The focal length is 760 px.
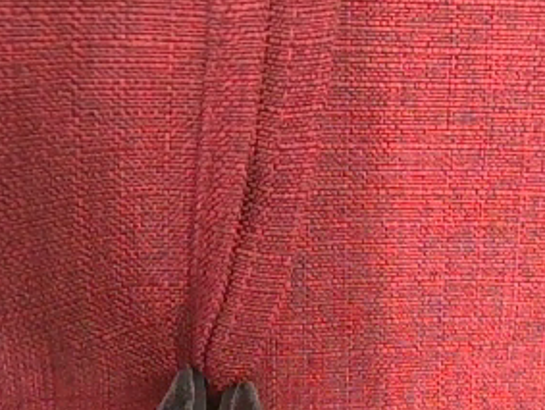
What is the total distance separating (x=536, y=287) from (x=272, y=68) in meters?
0.070

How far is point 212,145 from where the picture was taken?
0.438 ft

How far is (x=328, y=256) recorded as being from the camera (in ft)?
0.475

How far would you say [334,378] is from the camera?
0.491 feet

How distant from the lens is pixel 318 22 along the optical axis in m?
0.135

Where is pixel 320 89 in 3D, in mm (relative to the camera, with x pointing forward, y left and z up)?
(137, -8, 20)

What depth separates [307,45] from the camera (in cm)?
13.5

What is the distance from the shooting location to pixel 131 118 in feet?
0.427

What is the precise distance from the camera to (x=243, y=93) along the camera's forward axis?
133mm

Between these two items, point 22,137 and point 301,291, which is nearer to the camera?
point 22,137

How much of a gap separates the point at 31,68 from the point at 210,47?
0.029 metres

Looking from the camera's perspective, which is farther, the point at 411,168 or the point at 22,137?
the point at 411,168

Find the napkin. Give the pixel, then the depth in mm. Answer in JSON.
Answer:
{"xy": [441, 122], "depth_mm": 145}

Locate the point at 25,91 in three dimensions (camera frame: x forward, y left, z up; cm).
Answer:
(12.4, 4.0, 1.8)

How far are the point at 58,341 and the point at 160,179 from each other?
0.035 metres

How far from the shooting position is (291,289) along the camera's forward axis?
144 millimetres

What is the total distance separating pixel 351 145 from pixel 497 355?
54mm
